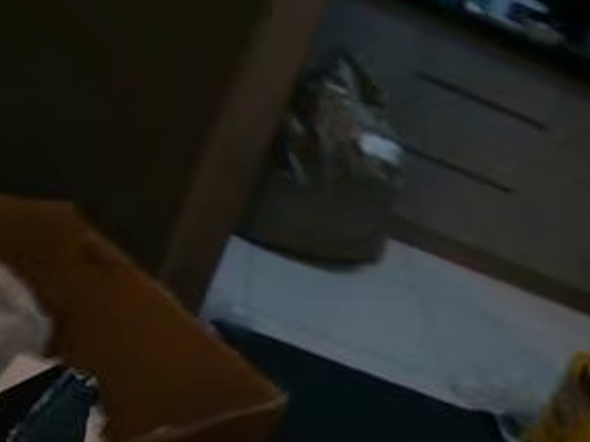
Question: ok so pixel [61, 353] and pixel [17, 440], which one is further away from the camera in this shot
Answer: pixel [61, 353]

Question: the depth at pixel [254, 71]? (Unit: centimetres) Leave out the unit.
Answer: 86.3

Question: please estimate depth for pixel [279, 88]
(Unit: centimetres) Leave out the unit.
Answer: 88.1

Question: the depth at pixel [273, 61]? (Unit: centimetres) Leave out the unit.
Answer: 86.6

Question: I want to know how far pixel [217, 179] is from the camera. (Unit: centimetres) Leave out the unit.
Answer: 89.7

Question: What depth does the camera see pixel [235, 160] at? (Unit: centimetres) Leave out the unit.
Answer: 89.5

